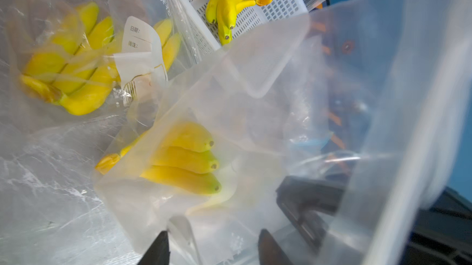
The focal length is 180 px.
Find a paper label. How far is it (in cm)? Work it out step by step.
Location: (140, 66)
Endpoints: (116, 63), (161, 54)
Size in pixels = √((161 − 116)² + (63 − 54)²) = 46 px
Real size ≈ 5.7 cm
Depth = focal length × real size ÷ size in pixels = 180 × 5.7 ÷ 46 = 22.3 cm
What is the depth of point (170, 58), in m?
0.352
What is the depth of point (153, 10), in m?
0.247
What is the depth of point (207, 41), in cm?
32.7
